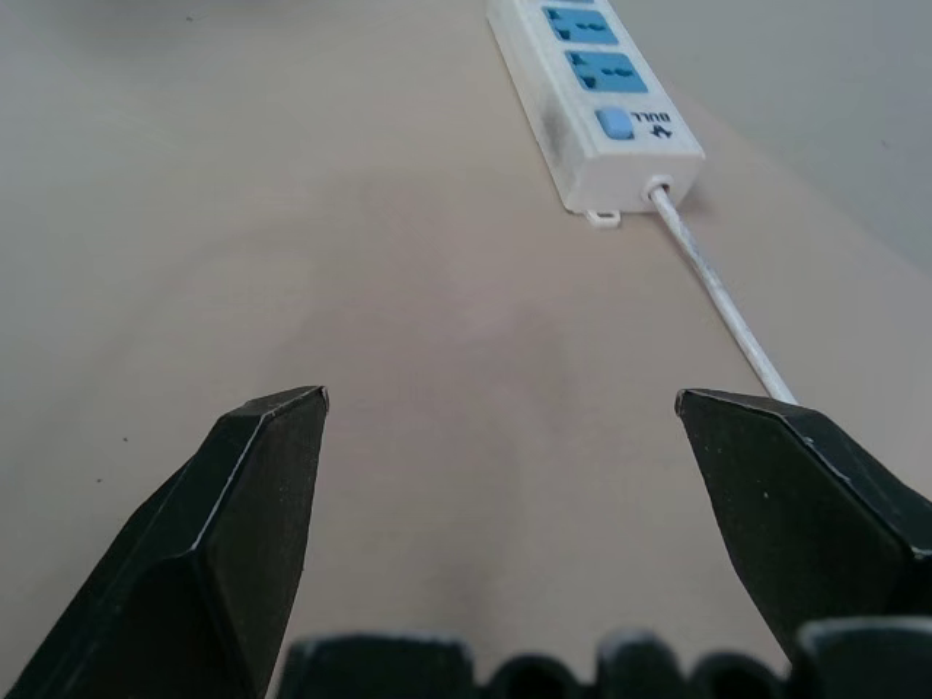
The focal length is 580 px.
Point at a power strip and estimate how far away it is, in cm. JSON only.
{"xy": [613, 137], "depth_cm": 24.1}
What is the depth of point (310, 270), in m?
0.228
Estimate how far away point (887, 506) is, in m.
0.061
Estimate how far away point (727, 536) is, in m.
0.088
